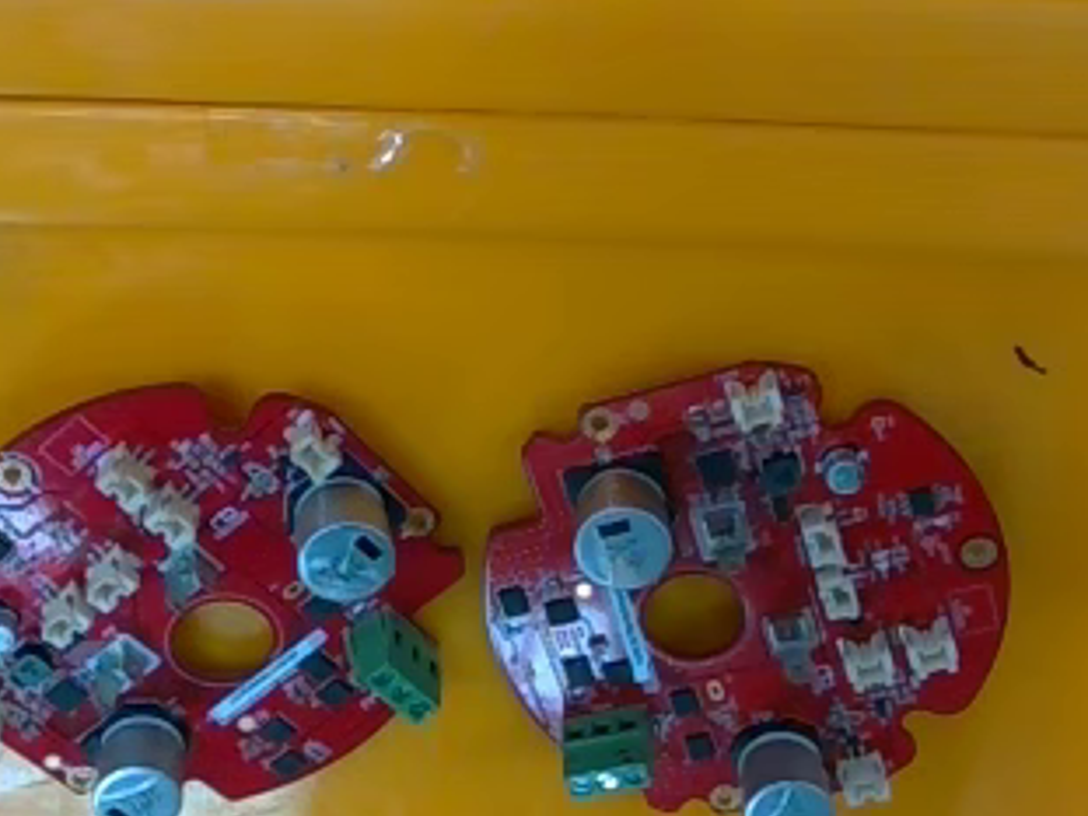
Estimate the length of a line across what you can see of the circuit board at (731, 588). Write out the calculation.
Actual span: about 9.1 cm
Opposite edges: (488, 588), (1005, 588)
Span in the image = 1005 - 488 = 517 px
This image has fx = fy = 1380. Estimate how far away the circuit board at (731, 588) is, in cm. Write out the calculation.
Distance = focal length * actual span / span in the image = 1380 * 9.1 / 517 = 24.3 cm
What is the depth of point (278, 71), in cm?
15.6
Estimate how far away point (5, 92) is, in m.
0.16
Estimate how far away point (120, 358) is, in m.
0.24
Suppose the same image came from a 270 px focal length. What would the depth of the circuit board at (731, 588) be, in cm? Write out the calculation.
Distance = focal length * actual span / span in the image = 270 * 9.1 / 517 = 4.8 cm
